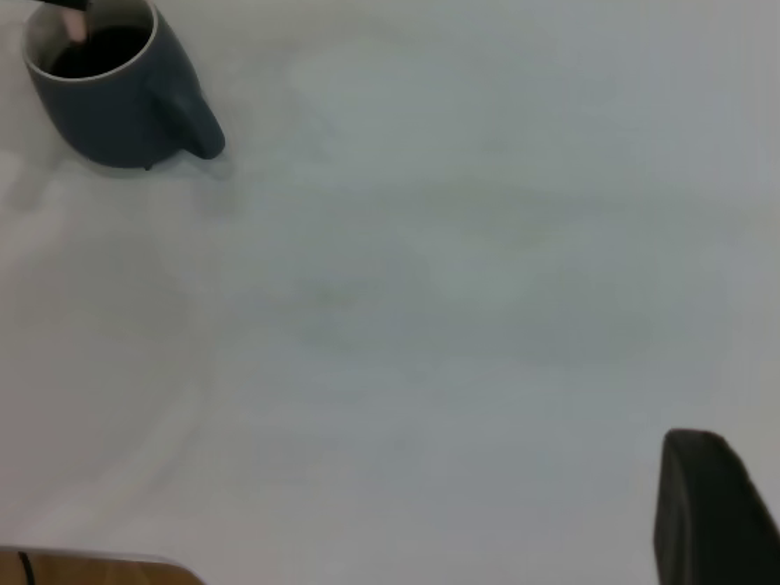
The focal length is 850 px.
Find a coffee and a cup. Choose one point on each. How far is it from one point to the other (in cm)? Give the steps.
Coffee: pixel (109, 46), depth: about 54.2 cm
Cup: pixel (132, 115), depth: about 52.5 cm
Offset in the image plane: about 5.0 cm
Depth offset = 54.2 - 52.5 = 1.7 cm
Total distance = sqrt(offset in the image plane^2 + depth offset^2) = sqrt(5.0^2 + 1.7^2) = 5.3 cm
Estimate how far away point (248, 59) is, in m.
0.611
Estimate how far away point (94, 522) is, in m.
0.460
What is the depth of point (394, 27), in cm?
62.7
